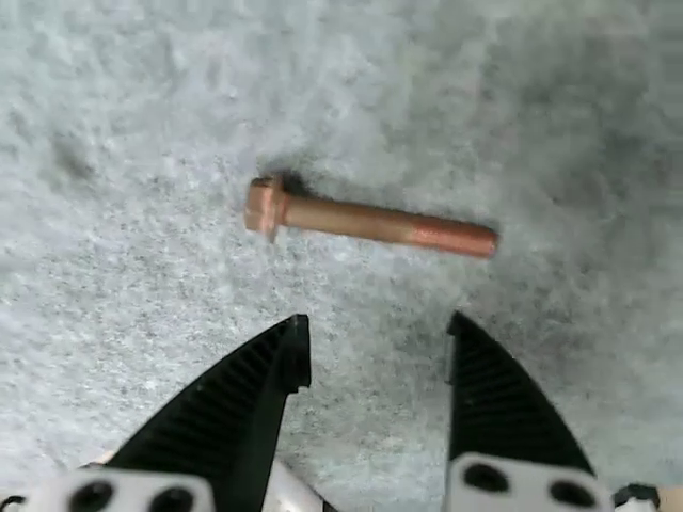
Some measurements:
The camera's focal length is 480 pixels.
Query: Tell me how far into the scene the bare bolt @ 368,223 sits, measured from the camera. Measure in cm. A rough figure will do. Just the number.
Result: 15
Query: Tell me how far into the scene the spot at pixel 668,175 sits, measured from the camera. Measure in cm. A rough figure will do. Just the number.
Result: 14
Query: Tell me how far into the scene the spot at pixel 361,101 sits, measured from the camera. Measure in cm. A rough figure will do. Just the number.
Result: 13
